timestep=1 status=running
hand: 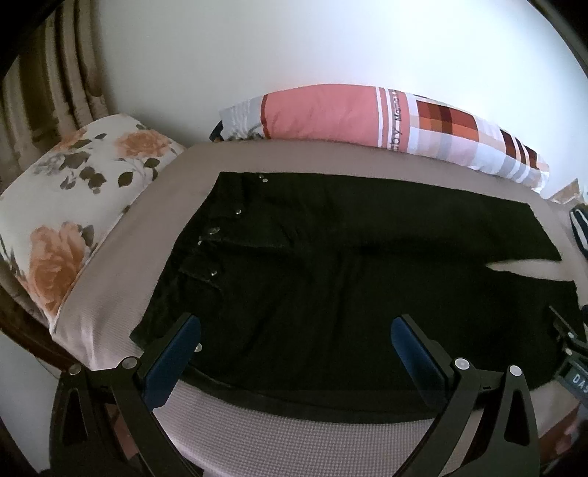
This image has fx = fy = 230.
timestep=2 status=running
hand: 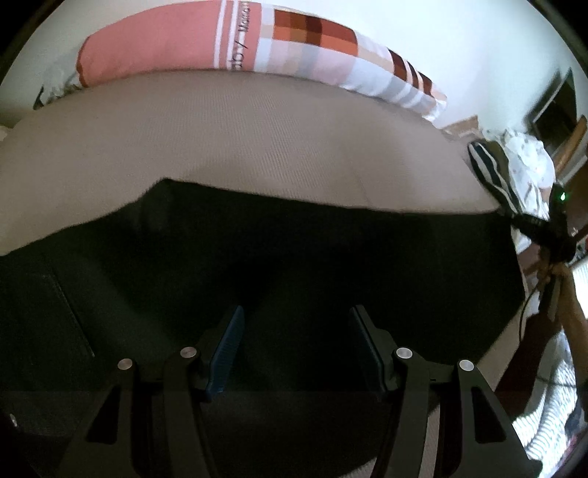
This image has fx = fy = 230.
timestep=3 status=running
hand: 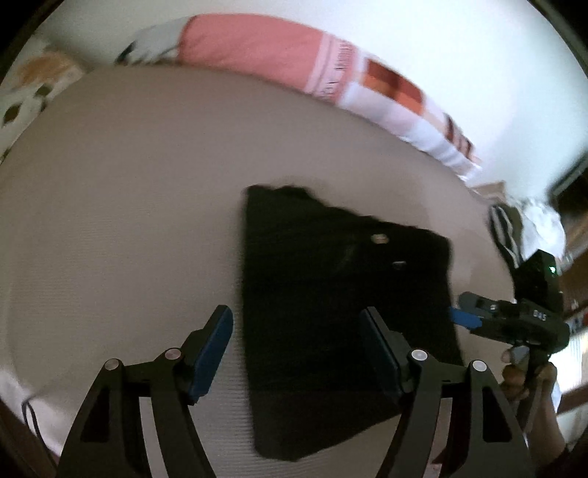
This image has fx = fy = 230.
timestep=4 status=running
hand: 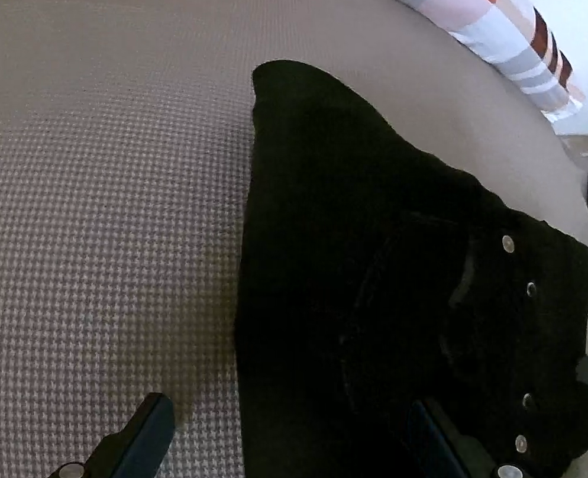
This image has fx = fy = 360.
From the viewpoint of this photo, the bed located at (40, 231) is 0.113 meters away.
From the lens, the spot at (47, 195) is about 0.119 meters away.
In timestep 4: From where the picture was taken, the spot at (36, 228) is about 0.113 meters away.
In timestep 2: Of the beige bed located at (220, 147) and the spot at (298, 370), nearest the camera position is the spot at (298, 370).
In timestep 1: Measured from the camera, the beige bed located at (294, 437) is 0.152 meters away.
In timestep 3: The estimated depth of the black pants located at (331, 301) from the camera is 0.171 meters.
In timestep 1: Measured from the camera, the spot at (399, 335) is 0.097 meters away.
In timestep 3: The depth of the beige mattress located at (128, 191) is 0.167 meters.
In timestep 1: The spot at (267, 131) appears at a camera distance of 0.541 meters.
